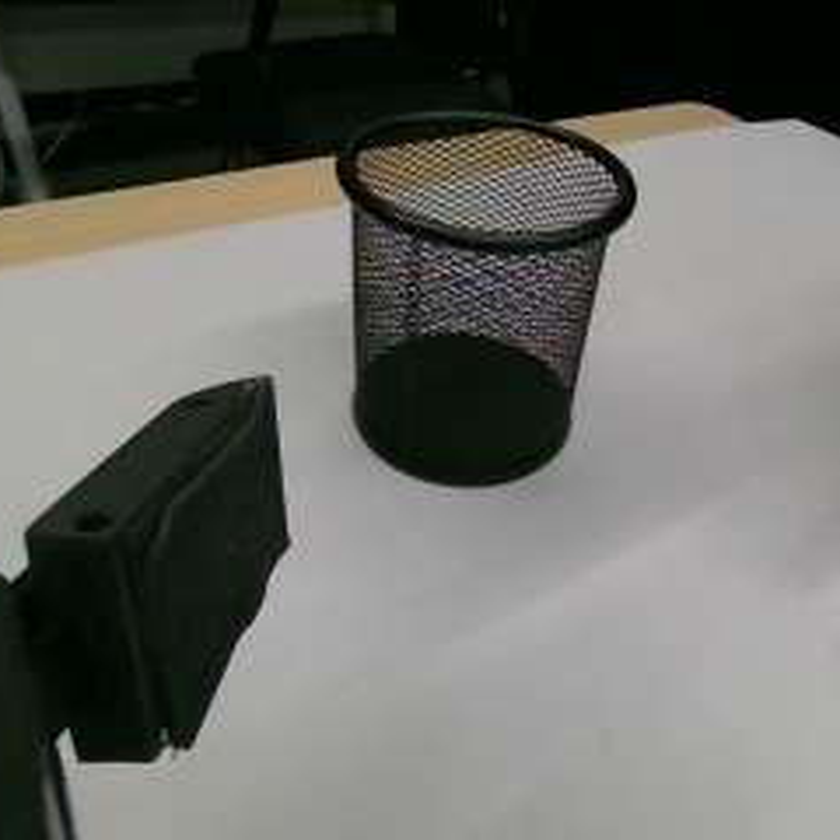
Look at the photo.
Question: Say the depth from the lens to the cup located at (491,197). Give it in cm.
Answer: 26.4

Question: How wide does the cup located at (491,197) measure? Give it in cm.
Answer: 7.4

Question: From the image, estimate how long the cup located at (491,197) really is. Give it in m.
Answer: 0.127

